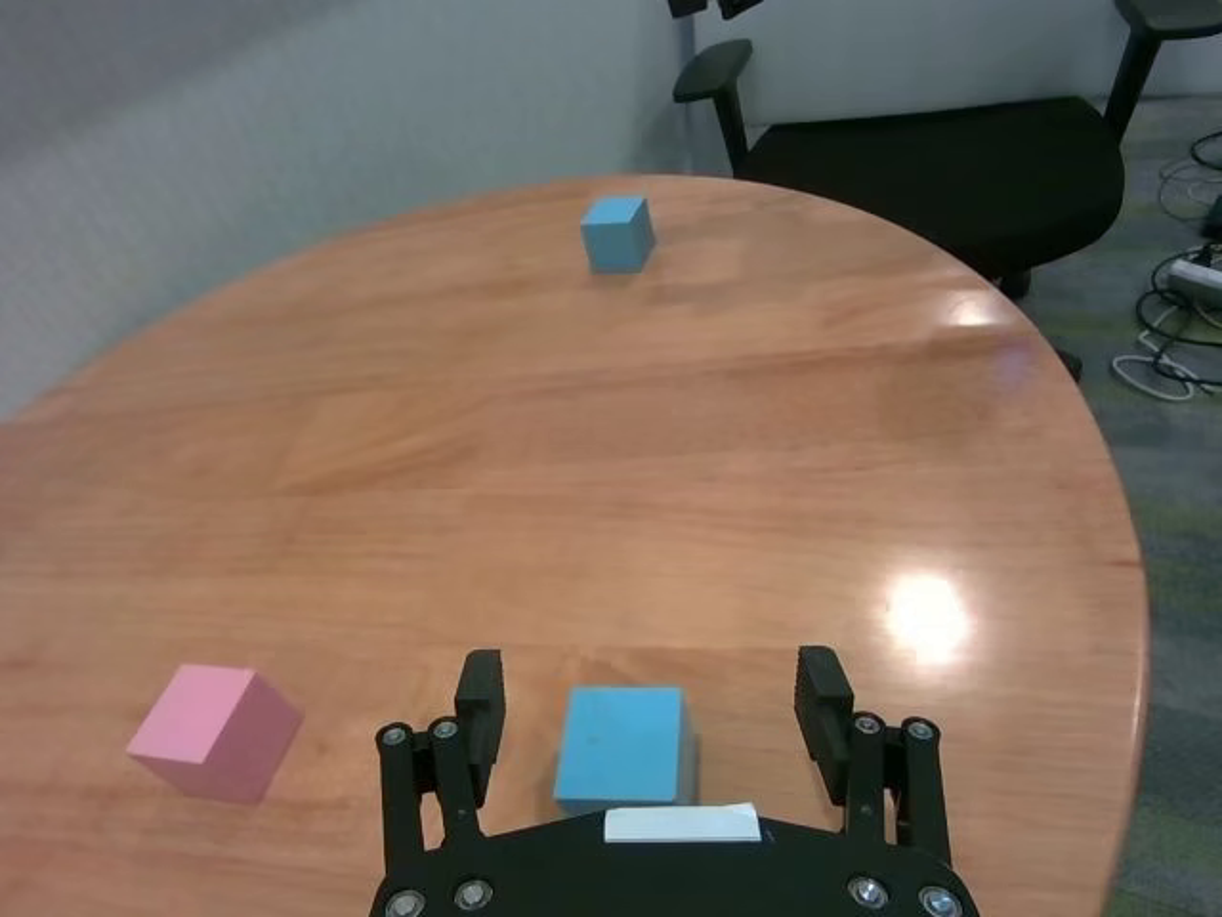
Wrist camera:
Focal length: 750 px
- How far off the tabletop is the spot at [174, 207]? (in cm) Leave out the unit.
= 4.8
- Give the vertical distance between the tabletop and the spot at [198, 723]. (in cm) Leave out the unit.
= 3.1
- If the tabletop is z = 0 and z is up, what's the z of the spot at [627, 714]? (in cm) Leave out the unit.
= 3.3
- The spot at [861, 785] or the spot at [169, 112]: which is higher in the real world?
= spot at [169, 112]
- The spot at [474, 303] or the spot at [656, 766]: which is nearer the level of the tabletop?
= spot at [474, 303]
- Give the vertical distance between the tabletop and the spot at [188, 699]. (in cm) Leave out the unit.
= 3.1
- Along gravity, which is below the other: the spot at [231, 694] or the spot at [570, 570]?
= spot at [570, 570]
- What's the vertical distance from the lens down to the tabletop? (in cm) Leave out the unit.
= 20.5
